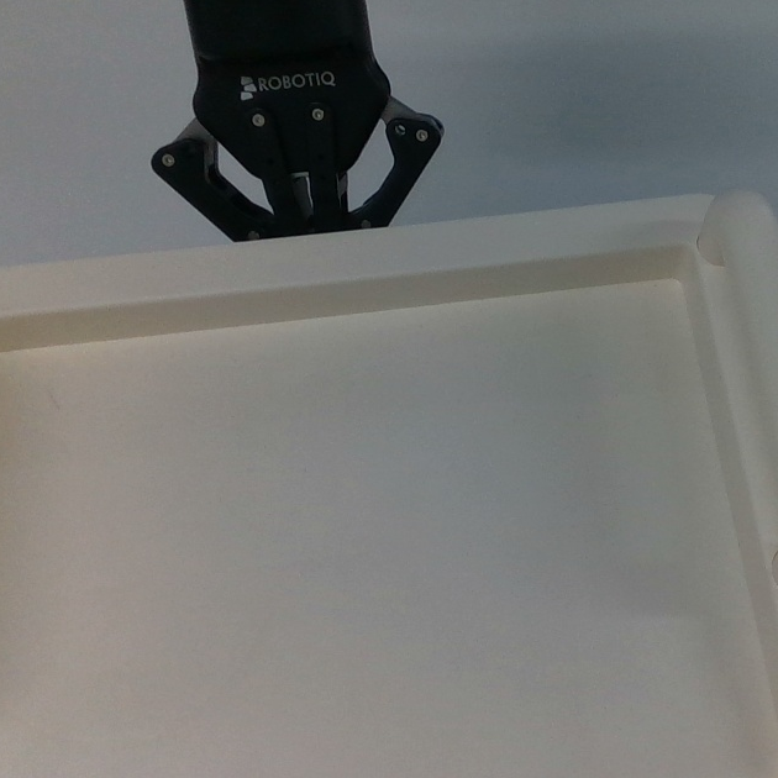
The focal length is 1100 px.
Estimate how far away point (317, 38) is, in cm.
44.1
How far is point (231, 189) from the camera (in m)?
0.49
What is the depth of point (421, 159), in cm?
47.7
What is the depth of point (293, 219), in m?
0.48
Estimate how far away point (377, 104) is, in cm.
47.1
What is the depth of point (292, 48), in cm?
43.8
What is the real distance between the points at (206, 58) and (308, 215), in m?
0.09
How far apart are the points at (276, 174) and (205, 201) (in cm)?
3.5
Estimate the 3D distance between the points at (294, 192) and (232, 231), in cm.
3.3
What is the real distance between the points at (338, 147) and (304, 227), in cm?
4.0
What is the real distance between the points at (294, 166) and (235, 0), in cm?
7.5
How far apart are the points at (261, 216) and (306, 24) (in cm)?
9.8
